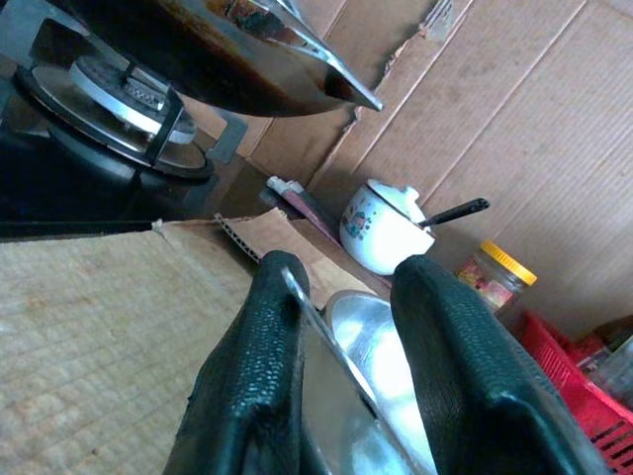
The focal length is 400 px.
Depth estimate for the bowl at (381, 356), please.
0.200 m
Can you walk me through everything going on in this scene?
A dark gripper holds a shiny metal object over a counter covered with cardboard, with more cardboard lining the wall behind. A dark pan is near a black gas stove at the upper left. Further back are a white lidded pot with a floral pattern, a jar with a yellow lid and a red plastic basket.
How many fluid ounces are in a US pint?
There are 16 US fluid ounces in a US pint.
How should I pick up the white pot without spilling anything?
Keep it upright and steady the lid.
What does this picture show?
It shows a gripper holding a shiny metal object in a cooking area with a gas stove, a pan, a white pot and cardboard-covered surfaces.
